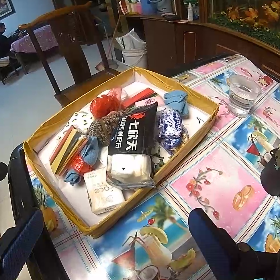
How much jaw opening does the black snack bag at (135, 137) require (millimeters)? 55 millimeters, roughly.
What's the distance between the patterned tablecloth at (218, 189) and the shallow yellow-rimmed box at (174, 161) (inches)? approx 3 inches
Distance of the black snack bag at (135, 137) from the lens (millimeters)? I'd say 222 millimeters.
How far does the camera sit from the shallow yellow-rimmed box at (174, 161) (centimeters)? The shallow yellow-rimmed box at (174, 161) sits about 25 centimeters away.
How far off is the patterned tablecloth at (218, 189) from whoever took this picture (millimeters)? The depth is 237 millimeters.
